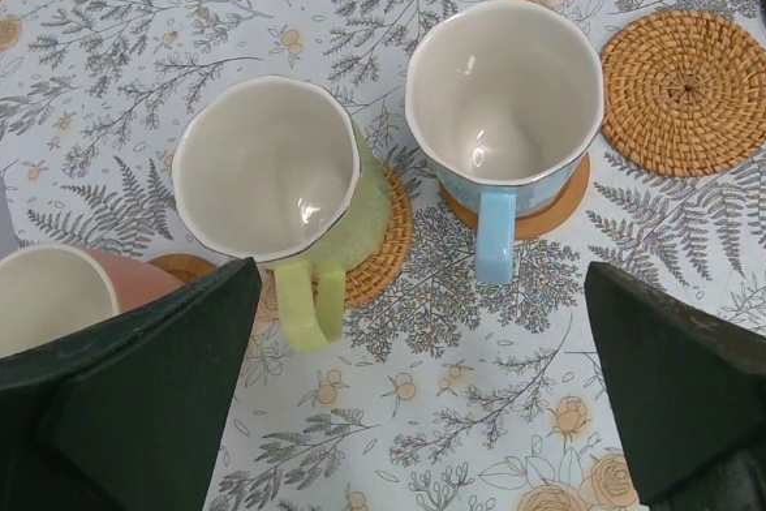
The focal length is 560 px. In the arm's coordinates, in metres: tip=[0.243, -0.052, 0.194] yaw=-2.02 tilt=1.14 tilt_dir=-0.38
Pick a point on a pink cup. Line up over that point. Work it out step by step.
Pink cup: at (57, 288)
Going straight down, the gripper lands at: (470, 317)
Gap right in the image ≈ -0.201 m
Gap up in the image ≈ 0.010 m
Image right, in the arm's axes = (cos(yaw), sin(yaw)) = (cos(-2.02), sin(-2.02)) = (-0.434, -0.901)
Image up, in the arm's axes = (-sin(yaw), cos(yaw)) = (0.901, -0.434)
Move = gap right × image right + gap up × image up = -0.201 × (-0.434, -0.901) + 0.010 × (0.901, -0.434) = (0.096, 0.177) m
Target = tip + move = (0.243, -0.052) + (0.096, 0.177) = (0.339, 0.125) m
Distance to move = √(0.096² + 0.177²) = 0.201 m
Lined up to begin with (within 0.02 m)? 0.201 ≥ 0.02, so no
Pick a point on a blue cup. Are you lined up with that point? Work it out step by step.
Blue cup: at (503, 77)
Going straight down, the gripper lands at: (470, 317)
Gap right in the image ≈ 0.024 m
Gap up in the image ≈ 0.117 m
Image right, in the arm's axes = (cos(yaw), sin(yaw)) = (cos(-2.02), sin(-2.02)) = (-0.434, -0.901)
Image up, in the arm's axes = (-sin(yaw), cos(yaw)) = (0.901, -0.434)
Move = gap right × image right + gap up × image up = 0.024 × (-0.434, -0.901) + 0.117 × (0.901, -0.434) = (0.095, -0.072) m
Target = tip + move = (0.243, -0.052) + (0.095, -0.072) = (0.338, -0.124) m
Distance to move = √(0.095² + (-0.072)²) = 0.119 m
Lined up (within 0.02 m)? 0.119 ≥ 0.02, so no
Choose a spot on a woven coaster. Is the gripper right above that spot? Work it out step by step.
Woven coaster: at (691, 80)
Going straight down, the gripper lands at: (470, 317)
Gap right in the image ≈ 0.135 m
Gap up in the image ≈ 0.138 m
Image right, in the arm's axes = (cos(yaw), sin(yaw)) = (cos(-2.02), sin(-2.02)) = (-0.434, -0.901)
Image up, in the arm's axes = (-sin(yaw), cos(yaw)) = (0.901, -0.434)
Move = gap right × image right + gap up × image up = 0.135 × (-0.434, -0.901) + 0.138 × (0.901, -0.434) = (0.066, -0.182) m
Target = tip + move = (0.243, -0.052) + (0.066, -0.182) = (0.309, -0.234) m
Distance to move = √(0.066² + (-0.182)²) = 0.194 m
Lined up (within 0.02 m)? 0.194 ≥ 0.02, so no
